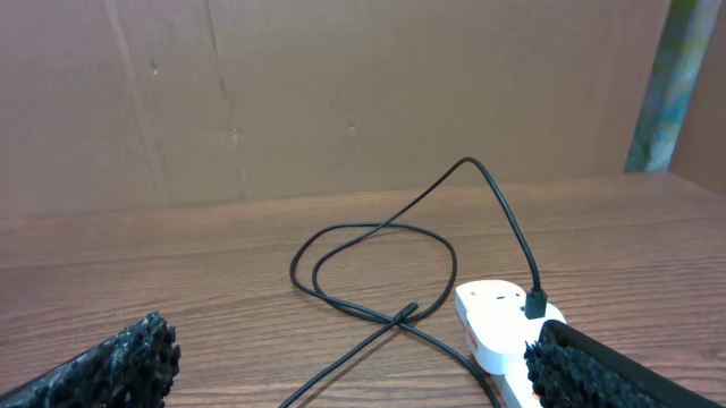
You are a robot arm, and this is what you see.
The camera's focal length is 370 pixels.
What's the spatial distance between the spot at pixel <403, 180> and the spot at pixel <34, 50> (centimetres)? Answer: About 59.0 centimetres apart.
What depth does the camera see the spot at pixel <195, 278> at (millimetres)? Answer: Close to 437 millimetres.
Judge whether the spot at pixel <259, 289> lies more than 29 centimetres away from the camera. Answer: Yes
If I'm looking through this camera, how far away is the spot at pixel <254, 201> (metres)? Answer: Looks like 0.629 metres.
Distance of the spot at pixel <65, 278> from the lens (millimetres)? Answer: Somewhere near 456 millimetres.
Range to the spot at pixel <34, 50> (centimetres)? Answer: 53.6 centimetres from the camera.
